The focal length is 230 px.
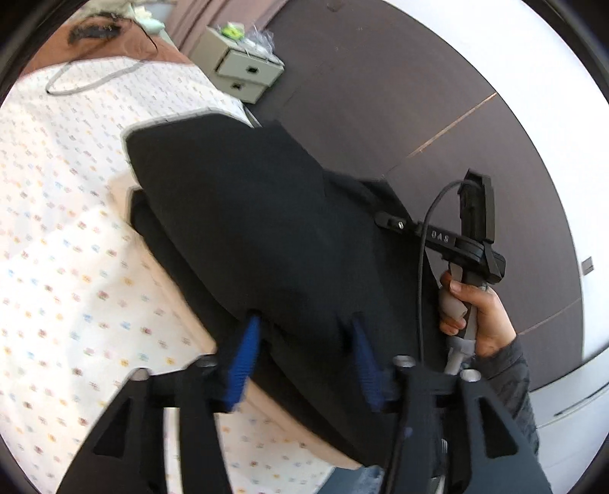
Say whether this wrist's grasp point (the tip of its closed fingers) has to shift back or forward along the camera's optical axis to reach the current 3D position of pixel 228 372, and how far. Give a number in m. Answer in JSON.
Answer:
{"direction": "back", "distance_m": 0.059}

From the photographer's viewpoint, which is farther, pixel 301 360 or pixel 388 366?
pixel 301 360

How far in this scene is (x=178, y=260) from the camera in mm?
138

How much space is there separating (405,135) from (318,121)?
18.24 inches

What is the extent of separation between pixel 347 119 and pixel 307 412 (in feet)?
3.927

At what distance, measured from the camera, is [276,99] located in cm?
115.3

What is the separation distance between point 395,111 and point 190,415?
3.889 feet

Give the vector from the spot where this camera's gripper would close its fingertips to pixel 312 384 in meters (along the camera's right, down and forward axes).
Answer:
(0.005, 0.031, -0.023)

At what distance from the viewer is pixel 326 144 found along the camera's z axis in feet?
3.641

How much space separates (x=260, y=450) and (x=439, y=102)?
121.5 centimetres

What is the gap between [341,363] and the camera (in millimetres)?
105

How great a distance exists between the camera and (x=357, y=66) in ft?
2.816

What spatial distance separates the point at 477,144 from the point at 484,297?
941mm

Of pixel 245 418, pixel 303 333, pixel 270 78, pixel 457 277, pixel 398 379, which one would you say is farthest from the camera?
pixel 270 78

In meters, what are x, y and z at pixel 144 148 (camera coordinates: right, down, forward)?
(-0.107, -0.074, 0.119)

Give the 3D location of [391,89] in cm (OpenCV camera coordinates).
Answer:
(41.7, -78.8, 83.0)

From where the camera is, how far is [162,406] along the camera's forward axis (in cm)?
6.0

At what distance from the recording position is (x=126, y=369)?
0.102m

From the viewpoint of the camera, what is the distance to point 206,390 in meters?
0.062

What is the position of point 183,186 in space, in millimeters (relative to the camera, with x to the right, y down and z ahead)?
(-68, -41, 116)

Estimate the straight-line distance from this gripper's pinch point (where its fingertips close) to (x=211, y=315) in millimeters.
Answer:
57

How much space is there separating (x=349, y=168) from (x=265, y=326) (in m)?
1.126

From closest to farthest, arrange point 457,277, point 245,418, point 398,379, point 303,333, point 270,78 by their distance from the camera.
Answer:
point 398,379 < point 303,333 < point 245,418 < point 457,277 < point 270,78

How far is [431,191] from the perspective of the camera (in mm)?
915

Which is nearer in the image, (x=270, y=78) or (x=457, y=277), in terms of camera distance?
(x=457, y=277)

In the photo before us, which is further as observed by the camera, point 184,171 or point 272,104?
point 272,104

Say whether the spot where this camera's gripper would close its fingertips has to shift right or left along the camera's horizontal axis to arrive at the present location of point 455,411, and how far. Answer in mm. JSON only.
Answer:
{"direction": "right", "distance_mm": 49}
